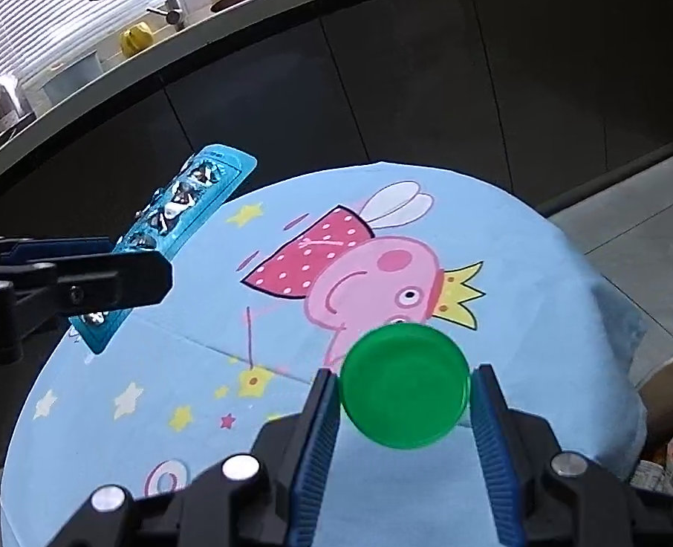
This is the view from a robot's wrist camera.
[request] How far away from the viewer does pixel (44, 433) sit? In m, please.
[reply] 0.367
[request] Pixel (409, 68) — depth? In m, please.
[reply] 0.911
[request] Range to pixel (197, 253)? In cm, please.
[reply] 51.6
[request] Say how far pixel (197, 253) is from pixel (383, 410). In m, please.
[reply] 0.432
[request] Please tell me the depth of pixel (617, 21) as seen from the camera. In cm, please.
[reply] 91.3
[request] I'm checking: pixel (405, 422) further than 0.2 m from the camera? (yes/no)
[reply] no
